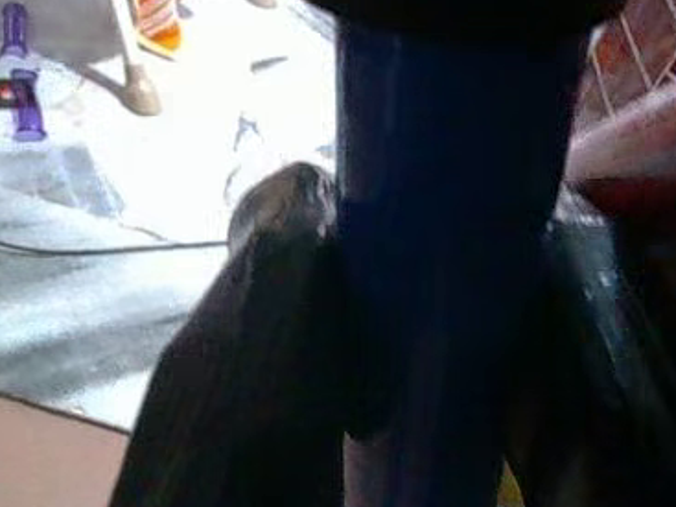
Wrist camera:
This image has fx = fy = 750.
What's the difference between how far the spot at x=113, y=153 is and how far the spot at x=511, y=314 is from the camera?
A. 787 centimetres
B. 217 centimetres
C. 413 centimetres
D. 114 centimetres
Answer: D.
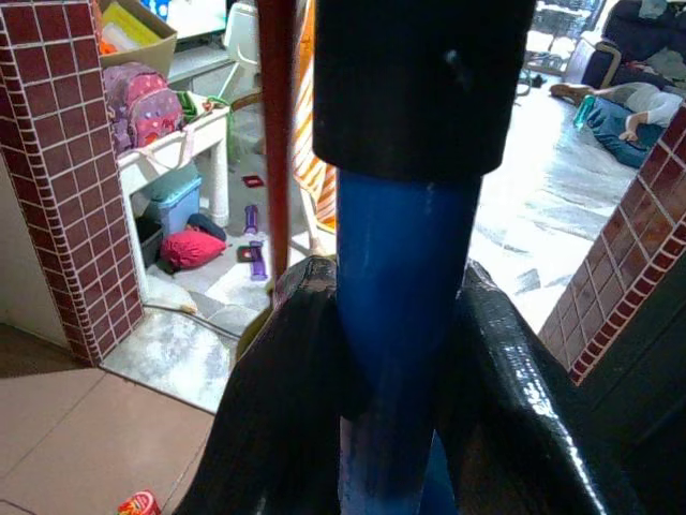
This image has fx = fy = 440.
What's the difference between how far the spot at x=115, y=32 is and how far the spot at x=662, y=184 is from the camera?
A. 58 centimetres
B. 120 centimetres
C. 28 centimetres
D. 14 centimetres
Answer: A.
